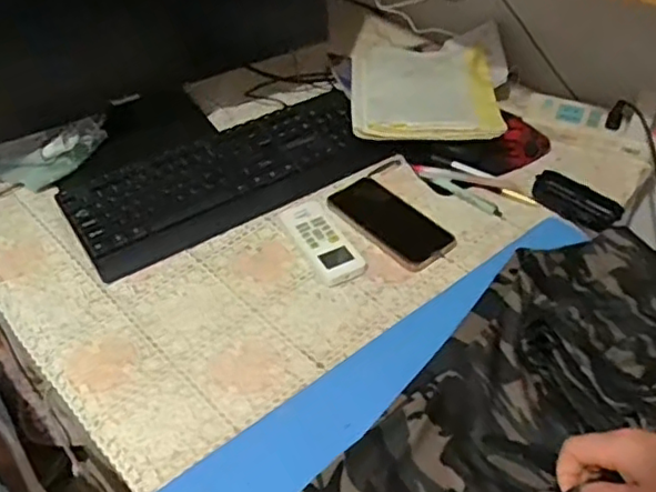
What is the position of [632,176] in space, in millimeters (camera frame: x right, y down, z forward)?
(438, -101, 982)

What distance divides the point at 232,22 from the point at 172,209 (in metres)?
0.322

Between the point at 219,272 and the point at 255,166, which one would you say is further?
the point at 255,166

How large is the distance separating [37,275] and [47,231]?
0.255ft

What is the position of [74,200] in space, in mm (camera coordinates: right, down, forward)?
(-319, -57, 858)

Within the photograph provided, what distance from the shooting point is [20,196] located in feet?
2.978

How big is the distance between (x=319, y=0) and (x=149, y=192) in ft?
1.226

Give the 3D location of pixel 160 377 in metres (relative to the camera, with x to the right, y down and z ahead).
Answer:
(-0.171, 0.134, 0.697)

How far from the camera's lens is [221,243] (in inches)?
33.24

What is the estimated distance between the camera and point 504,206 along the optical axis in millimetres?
893

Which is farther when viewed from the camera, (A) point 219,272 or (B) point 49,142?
(B) point 49,142

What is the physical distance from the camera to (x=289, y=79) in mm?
1050

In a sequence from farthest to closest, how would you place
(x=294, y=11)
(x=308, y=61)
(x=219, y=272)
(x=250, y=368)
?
(x=308, y=61) → (x=294, y=11) → (x=219, y=272) → (x=250, y=368)

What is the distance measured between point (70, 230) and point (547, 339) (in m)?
0.575

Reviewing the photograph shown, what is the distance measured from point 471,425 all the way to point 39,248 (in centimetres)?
55.0

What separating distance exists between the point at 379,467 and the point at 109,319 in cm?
34.4

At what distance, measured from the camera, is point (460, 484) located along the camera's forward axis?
583 mm

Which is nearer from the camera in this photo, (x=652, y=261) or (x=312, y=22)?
(x=652, y=261)

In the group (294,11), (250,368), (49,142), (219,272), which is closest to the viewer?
(250,368)

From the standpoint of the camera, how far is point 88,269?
802 mm

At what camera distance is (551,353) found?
660mm

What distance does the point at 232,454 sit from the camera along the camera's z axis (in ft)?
2.070

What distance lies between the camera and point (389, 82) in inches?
40.48
